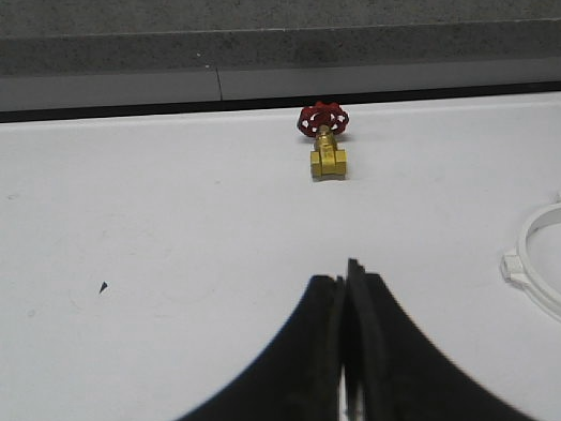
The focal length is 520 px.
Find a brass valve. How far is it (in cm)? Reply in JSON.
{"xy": [322, 121], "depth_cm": 53.0}
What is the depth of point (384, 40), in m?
0.547
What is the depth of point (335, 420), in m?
0.071
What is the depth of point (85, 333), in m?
0.384
